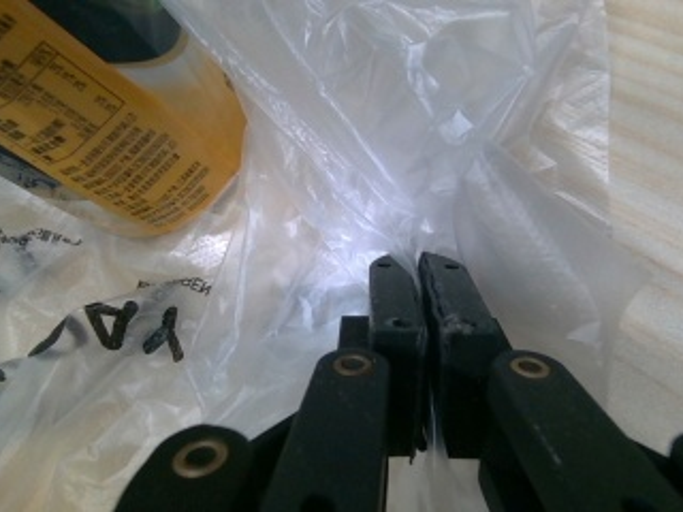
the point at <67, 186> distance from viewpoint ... 10.3 cm.
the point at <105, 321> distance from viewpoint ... 10.3 cm.
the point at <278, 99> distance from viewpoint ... 11.2 cm.
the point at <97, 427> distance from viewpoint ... 9.7 cm.
